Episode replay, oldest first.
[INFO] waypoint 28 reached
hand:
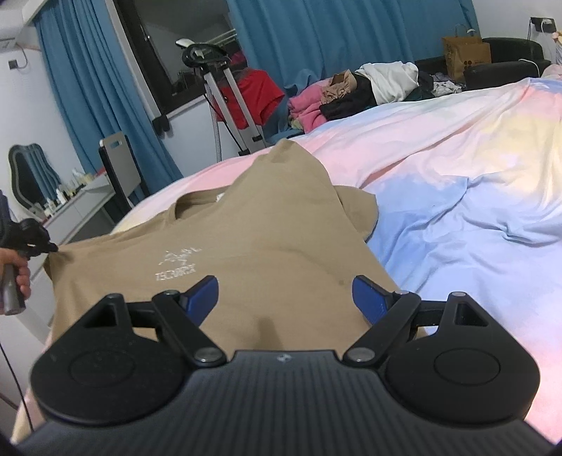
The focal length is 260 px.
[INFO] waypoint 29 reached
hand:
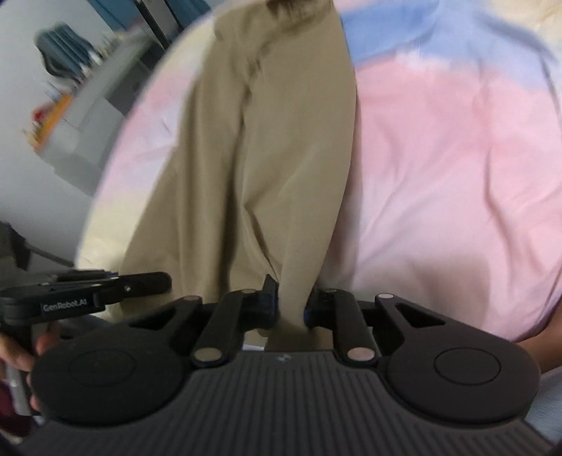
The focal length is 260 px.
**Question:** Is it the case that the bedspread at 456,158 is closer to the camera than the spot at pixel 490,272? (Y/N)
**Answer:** N

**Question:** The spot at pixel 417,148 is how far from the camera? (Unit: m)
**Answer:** 0.20 metres

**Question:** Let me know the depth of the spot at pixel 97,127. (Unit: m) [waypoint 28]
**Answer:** 1.46 metres

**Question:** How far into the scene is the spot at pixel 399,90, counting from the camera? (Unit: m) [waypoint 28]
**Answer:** 0.93 metres

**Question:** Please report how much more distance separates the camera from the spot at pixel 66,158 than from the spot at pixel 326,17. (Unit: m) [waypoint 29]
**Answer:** 0.58 metres

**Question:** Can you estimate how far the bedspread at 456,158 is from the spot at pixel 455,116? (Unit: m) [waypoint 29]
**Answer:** 0.05 metres

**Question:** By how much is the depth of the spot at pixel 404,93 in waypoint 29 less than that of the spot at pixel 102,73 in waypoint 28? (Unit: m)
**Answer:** 1.02 metres

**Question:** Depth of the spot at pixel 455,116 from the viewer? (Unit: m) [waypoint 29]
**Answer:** 0.19 metres

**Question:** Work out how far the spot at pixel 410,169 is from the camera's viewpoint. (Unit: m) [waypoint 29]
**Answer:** 0.19 metres

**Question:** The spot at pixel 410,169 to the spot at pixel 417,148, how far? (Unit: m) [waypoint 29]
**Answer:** 0.02 metres

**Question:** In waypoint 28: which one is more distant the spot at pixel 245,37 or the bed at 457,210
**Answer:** the spot at pixel 245,37

